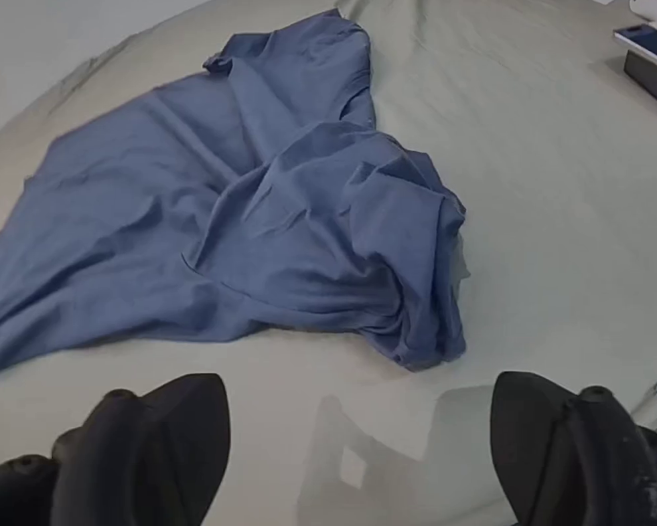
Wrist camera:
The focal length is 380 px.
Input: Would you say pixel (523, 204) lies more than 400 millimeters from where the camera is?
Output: No.
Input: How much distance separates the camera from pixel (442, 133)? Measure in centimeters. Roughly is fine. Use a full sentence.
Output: The estimated depth of pixel (442, 133) from the camera is 29 centimeters.
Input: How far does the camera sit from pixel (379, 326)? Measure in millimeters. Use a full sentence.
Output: The camera is separated from pixel (379, 326) by 194 millimeters.
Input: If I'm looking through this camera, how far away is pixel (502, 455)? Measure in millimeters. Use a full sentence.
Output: Pixel (502, 455) lies at roughly 96 millimeters from the camera.
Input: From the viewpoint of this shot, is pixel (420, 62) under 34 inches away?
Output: Yes.
